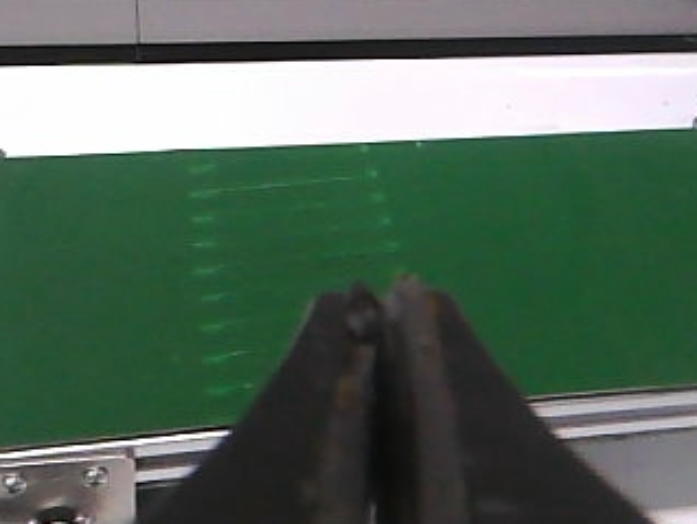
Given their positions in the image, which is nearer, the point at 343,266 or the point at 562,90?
the point at 343,266

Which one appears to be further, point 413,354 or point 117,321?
point 117,321

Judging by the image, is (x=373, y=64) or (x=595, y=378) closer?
(x=595, y=378)

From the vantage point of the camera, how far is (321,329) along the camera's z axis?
0.108 meters

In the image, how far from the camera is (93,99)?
23.70 inches

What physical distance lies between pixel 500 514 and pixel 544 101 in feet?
1.919

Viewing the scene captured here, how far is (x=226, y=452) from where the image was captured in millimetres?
85

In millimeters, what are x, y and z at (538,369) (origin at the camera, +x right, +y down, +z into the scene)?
(68, 38, 391)

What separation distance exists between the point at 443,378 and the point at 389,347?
0.049ft

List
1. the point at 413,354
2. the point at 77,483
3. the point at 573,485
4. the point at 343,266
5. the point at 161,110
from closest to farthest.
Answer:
the point at 573,485 < the point at 413,354 < the point at 77,483 < the point at 343,266 < the point at 161,110

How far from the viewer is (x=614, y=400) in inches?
15.24

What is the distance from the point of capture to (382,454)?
0.343 feet

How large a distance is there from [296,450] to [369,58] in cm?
59.8

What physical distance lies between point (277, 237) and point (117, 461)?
11.4 centimetres

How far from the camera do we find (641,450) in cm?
45.7

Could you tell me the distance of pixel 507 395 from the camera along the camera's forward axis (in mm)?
92

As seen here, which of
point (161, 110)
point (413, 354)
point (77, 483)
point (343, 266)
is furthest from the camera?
point (161, 110)

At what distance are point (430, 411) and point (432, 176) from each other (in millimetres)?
381

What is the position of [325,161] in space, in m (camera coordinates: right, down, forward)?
(-0.010, -0.044, 0.469)

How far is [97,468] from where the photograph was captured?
35.6cm

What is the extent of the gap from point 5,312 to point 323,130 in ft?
0.812

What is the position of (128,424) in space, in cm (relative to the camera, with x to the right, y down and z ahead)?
(-7.1, 5.2, 36.2)

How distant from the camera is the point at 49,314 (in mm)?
395
